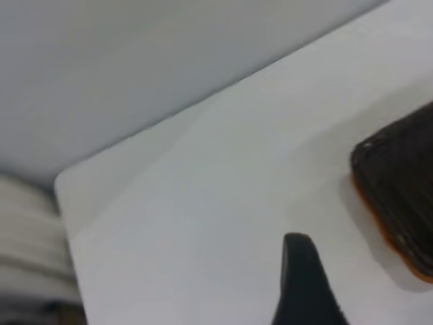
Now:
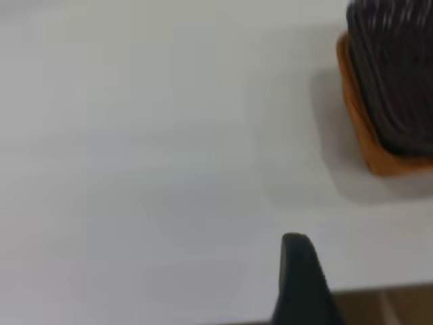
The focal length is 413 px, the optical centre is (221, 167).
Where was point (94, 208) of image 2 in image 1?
out of view
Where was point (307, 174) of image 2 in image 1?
[365, 284]
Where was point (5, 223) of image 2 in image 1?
out of view
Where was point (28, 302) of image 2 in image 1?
out of view
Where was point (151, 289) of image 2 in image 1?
out of view
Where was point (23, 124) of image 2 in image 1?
out of view
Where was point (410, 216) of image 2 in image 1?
out of view
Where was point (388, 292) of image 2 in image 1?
out of view
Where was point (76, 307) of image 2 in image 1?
out of view
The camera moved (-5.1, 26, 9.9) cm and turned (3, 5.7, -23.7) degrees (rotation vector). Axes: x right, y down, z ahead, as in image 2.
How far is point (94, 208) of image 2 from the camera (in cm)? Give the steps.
In image 1: out of view, so can't triangulate
Depth ≈ 50.1 cm
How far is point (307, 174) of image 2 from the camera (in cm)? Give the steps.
In image 1: (365, 284)
Lens distortion: small
Without the rotation = (365, 284) rotated by (-3, -5.7, 23.7) degrees = (261, 344)
Shift in y = 344 − 174 = 170 px
Pixels from centre = 344 − 167 = 177 px
Depth = (focal length × move down − pixels from centre × move ahead) ÷ shift = (413 × 26 − 177 × 9.9) ÷ 170 = (10738 − 1752.3) ÷ 170 = 8985.7 ÷ 170 = 52.9 cm
